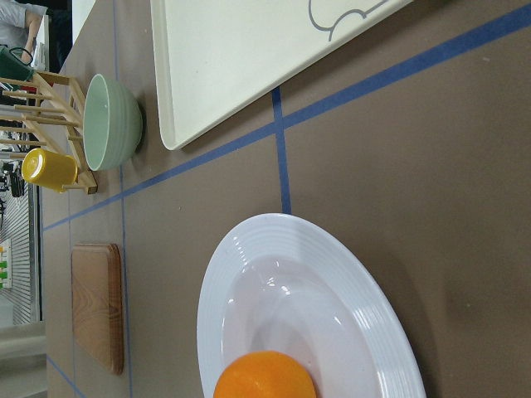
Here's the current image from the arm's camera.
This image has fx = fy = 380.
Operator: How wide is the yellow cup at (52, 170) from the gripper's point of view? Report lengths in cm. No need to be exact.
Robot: I'd say 7cm.
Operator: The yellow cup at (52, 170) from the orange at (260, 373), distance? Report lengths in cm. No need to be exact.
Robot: Around 63cm, point to point.
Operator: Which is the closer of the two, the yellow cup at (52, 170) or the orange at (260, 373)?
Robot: That's the orange.
